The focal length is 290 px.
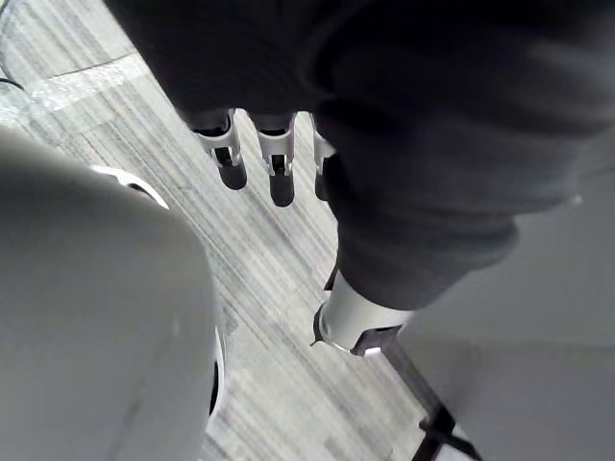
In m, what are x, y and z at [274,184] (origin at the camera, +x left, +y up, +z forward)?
(0.027, 0.038, 0.197)

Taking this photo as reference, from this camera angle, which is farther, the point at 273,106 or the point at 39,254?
the point at 39,254

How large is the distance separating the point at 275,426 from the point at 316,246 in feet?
1.286

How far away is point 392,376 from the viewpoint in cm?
76.0

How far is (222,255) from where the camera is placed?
0.597m

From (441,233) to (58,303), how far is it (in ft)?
0.515

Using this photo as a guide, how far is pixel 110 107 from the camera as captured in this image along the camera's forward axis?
1.745 ft

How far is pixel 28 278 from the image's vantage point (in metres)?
0.121

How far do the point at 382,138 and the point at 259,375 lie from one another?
0.626 m

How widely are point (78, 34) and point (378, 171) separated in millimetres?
728

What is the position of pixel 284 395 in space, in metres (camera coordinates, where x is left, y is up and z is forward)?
(0.063, -0.329, 0.618)

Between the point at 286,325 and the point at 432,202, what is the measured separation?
24.07 inches

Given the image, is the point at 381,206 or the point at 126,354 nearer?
the point at 381,206

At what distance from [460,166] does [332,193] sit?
3.7 centimetres

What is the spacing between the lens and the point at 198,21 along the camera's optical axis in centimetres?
6.4

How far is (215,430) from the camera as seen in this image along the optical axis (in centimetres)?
54.8

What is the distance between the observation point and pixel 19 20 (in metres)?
0.481

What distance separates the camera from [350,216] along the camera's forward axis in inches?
3.16

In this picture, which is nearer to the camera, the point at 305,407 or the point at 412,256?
the point at 412,256

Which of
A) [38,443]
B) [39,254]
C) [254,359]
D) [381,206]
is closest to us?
[381,206]

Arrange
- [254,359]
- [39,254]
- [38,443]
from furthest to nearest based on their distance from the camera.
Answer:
[254,359] → [39,254] → [38,443]

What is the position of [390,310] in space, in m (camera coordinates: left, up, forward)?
(-0.027, -0.026, 0.105)

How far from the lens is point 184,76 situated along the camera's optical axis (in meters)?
0.082
